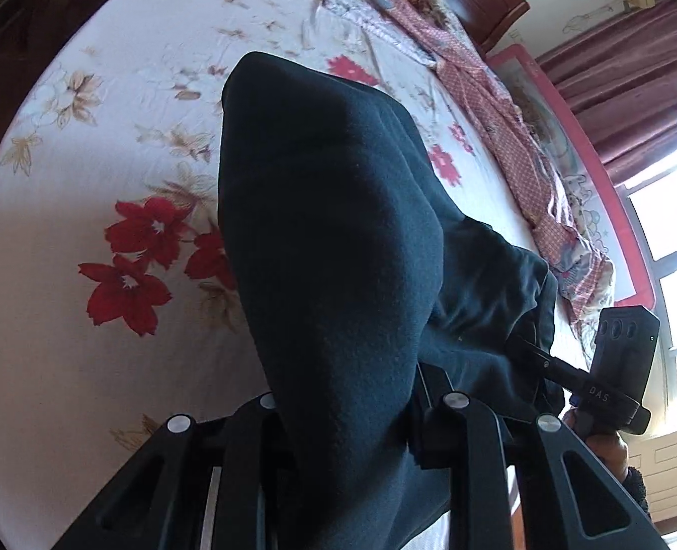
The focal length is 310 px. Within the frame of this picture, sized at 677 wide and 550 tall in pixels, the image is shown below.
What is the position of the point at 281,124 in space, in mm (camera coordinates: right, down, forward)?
(-19, -49, 92)

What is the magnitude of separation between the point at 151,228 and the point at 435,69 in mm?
916

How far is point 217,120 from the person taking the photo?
25.1 centimetres

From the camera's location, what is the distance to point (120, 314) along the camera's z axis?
0.522 feet

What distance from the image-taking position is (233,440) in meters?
0.066

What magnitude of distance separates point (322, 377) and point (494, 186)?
0.794 m

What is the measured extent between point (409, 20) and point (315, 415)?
3.523ft

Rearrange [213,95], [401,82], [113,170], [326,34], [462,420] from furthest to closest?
[401,82] → [326,34] → [213,95] → [113,170] → [462,420]

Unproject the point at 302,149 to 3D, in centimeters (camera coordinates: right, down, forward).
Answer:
(-1.1, -3.8, 8.9)

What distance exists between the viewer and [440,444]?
68mm

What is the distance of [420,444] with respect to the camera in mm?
69

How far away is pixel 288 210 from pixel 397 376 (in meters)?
0.056

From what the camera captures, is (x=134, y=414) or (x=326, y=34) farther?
(x=326, y=34)

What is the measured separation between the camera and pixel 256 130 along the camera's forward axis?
0.093 meters

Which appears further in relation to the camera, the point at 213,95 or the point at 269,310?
the point at 213,95

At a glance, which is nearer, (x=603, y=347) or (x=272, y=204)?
(x=272, y=204)

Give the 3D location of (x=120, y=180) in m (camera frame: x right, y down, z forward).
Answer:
(-0.163, -0.068, 0.180)

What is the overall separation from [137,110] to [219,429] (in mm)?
264

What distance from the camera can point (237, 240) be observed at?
88 millimetres

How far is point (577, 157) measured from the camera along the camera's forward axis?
1.110 m

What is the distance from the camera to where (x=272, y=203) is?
86mm

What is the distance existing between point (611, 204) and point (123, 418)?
1.673 metres

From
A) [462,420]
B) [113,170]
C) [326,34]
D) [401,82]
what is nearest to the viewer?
[462,420]
